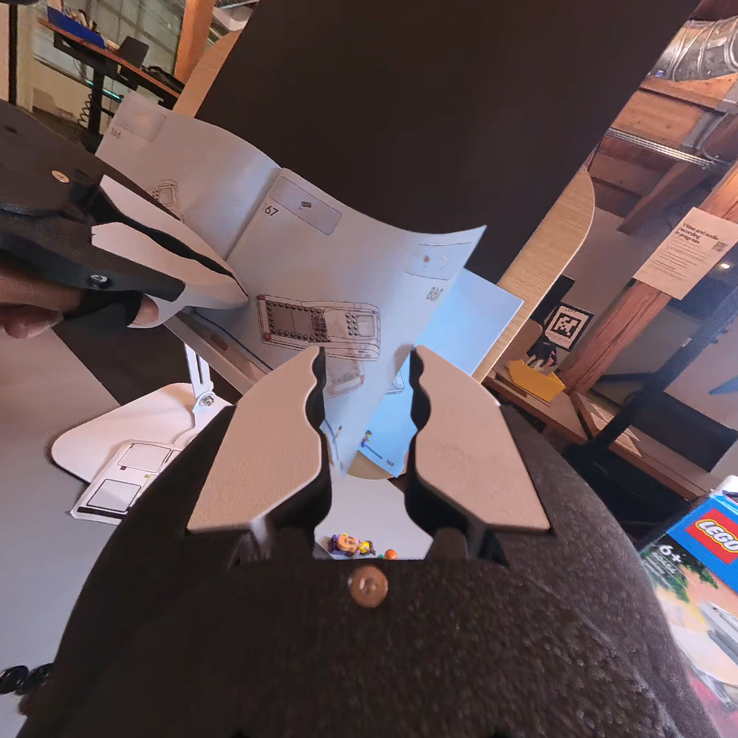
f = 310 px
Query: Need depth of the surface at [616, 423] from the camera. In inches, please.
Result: 42.7 in
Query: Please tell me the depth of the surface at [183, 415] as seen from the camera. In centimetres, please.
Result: 35.7 cm
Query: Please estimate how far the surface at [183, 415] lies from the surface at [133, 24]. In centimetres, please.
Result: 721.0 cm
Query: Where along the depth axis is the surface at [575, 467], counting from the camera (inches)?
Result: 45.8 in
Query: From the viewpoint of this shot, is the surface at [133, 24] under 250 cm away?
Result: no
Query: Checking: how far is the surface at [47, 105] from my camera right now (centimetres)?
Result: 424.6 cm
